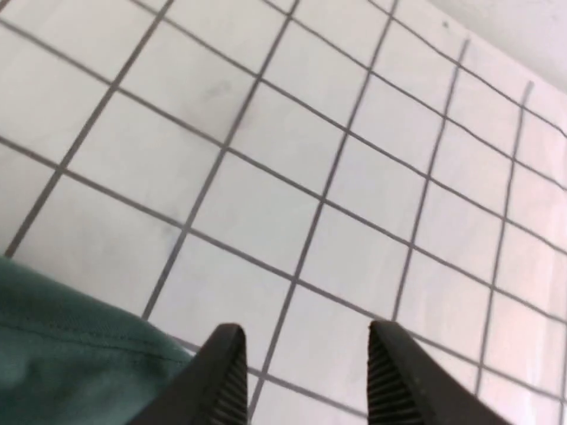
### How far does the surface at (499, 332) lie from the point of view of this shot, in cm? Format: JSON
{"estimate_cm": 26.8}

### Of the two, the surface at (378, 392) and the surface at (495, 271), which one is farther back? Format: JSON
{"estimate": "surface at (495, 271)"}

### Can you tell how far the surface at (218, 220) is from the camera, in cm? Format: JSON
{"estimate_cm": 22.8}

